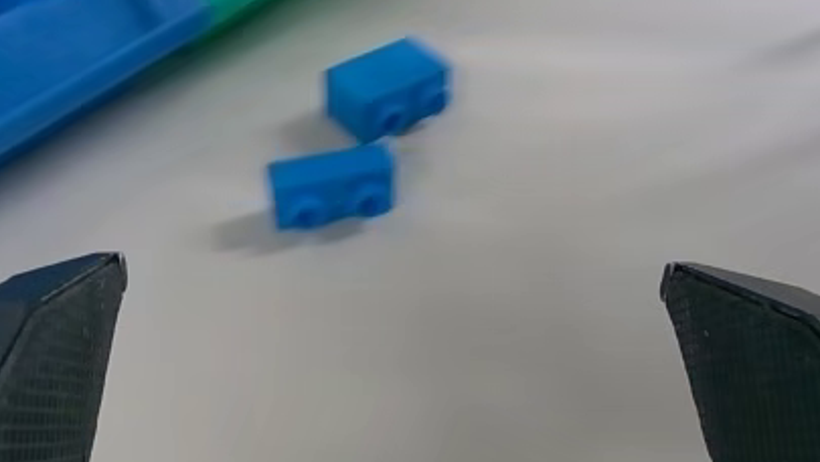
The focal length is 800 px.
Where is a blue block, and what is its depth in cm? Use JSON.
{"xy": [391, 86], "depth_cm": 22.1}
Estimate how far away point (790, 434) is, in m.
0.075
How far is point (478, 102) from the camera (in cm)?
23.8
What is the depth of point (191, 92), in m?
0.247
